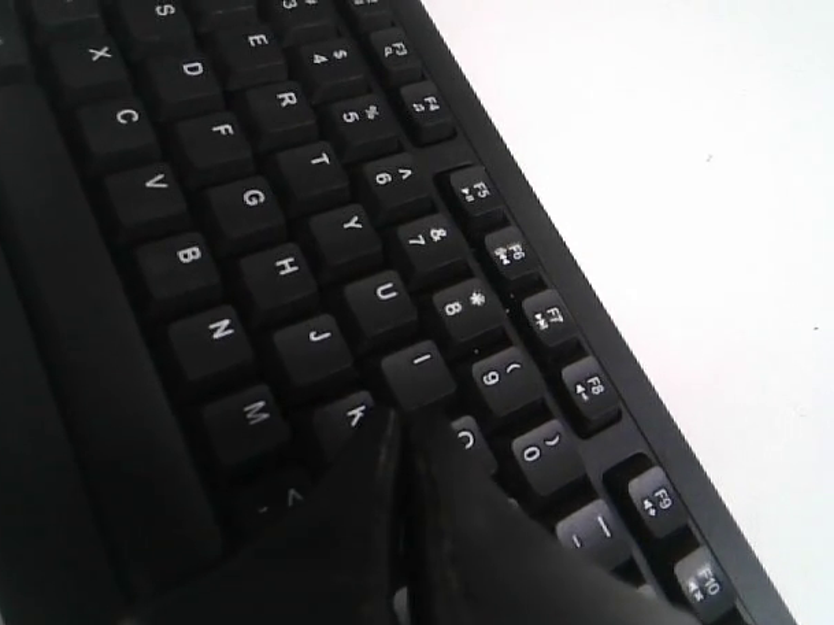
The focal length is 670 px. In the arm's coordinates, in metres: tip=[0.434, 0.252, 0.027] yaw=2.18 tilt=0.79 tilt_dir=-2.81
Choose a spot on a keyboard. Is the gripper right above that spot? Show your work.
Keyboard: pixel (251, 225)
Going straight down, the gripper lands at: (373, 503)
Error right in the image ≈ -0.031 m
Error up in the image ≈ 0.061 m
Image right, in the arm's axes = (cos(yaw), sin(yaw)) = (cos(2.18), sin(2.18)) = (-0.572, 0.820)
Image up, in the arm's axes = (-sin(yaw), cos(yaw)) = (-0.820, -0.572)
Move = error right × image right + error up × image up = -0.031 × (-0.572, 0.820) + 0.061 × (-0.820, -0.572) = (-0.032, -0.060) m
Target = tip + move = (0.434, 0.252) + (-0.032, -0.060) = (0.402, 0.192) m
Length of the move = √((-0.032)² + (-0.060)²) = 0.068 m
Lined up (within 0.02 m)? 0.068 ≥ 0.02, so no
